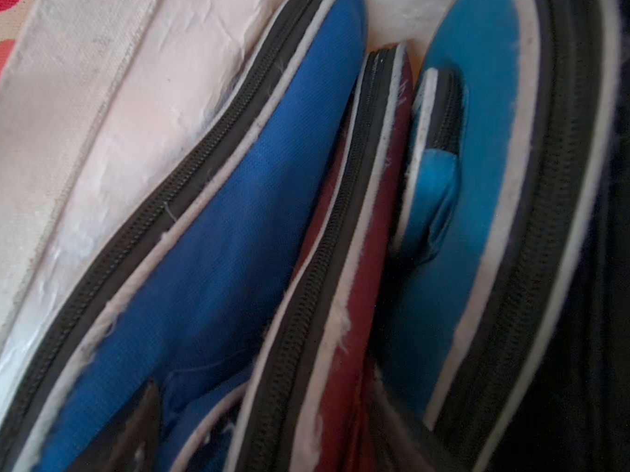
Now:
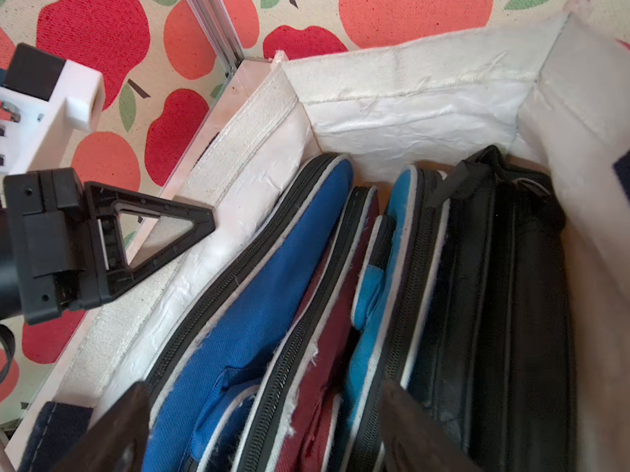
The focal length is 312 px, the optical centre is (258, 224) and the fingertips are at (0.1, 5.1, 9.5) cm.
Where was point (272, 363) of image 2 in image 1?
[264, 348]
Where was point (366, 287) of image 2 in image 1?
[426, 191]
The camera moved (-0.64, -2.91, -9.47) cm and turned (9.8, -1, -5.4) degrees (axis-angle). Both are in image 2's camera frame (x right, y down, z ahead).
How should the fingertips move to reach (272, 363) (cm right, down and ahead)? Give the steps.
Same point in image 1: (264, 348)
Lens distortion: small, but non-square pixels can throw off triangulation
Depth by eye ~ 18.5 cm
Right of the camera ~ 0.8 cm
Down from the camera ~ 7.7 cm
Offset = (right, down, depth) - fingertips = (0.8, 7.7, 18.5) - (0.1, 5.1, 9.5) = (0.7, 2.6, 9.0) cm
If I closed now, would that point be between the fingertips? no
